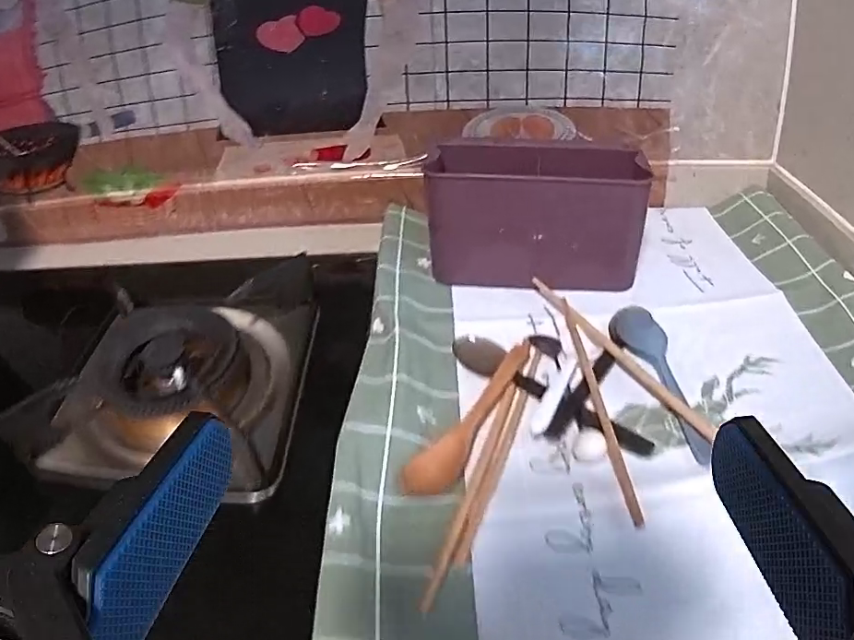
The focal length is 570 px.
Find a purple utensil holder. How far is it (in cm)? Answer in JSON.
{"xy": [558, 212], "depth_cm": 45.3}
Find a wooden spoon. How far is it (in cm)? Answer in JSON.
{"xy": [440, 462], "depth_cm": 32.0}
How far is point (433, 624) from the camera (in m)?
0.231
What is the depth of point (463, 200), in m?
0.458
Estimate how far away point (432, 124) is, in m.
0.574
